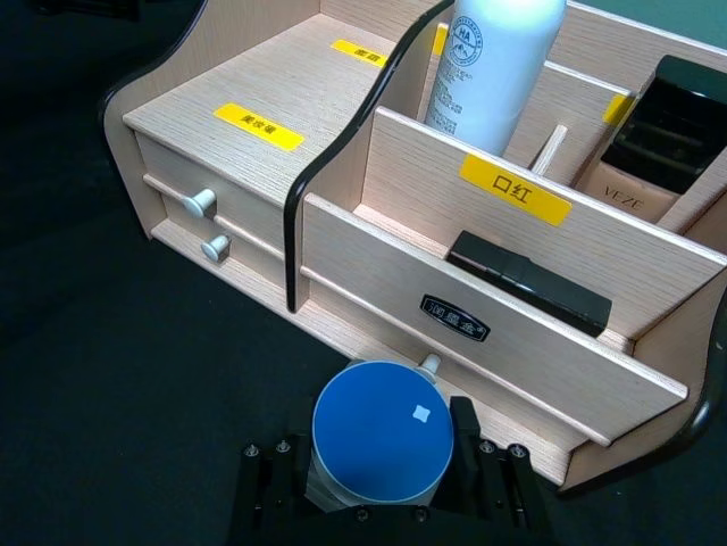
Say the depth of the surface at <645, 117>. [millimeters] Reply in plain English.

Somewhere near 179 mm.

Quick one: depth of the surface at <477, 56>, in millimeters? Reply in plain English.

That's 180 mm.

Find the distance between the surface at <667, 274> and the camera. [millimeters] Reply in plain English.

Looks like 183 mm.

